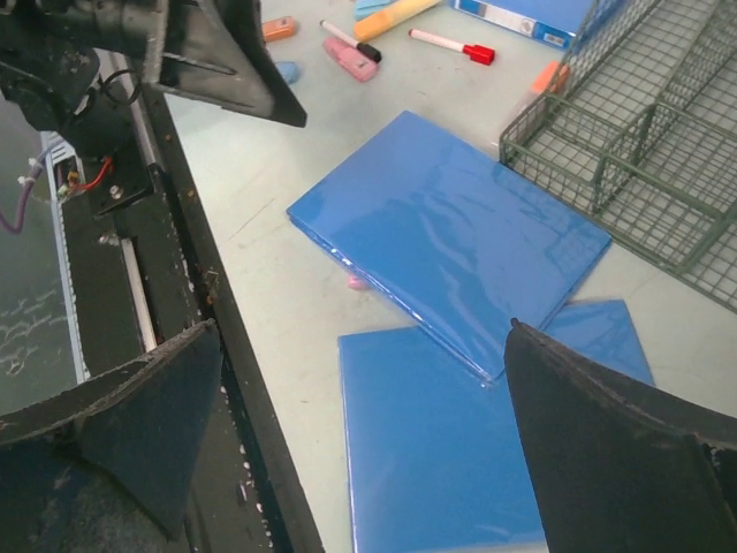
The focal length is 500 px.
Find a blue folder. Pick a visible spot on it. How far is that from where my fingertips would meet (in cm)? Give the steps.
Where the fingertips would meet: at (361, 333), depth ~ 14.9 cm
Blue folder: at (455, 236), depth ~ 41.4 cm
Ahead = object depth - fingertip depth = 41.4 - 14.9 = 26.5 cm
Right of the fingertips ~ 7.5 cm
Down from the fingertips ~ -5.0 cm
Total distance = sqrt(ahead**2 + right**2 + down**2) = sqrt(26.5**2 + 7.5**2 + (-5.0)**2) = 28.0 cm
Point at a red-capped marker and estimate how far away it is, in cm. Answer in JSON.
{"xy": [483, 54], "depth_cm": 51.7}
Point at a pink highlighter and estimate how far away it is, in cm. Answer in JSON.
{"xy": [354, 62], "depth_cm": 54.7}
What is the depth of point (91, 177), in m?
0.554
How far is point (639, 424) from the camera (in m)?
0.078
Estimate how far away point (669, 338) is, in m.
0.369
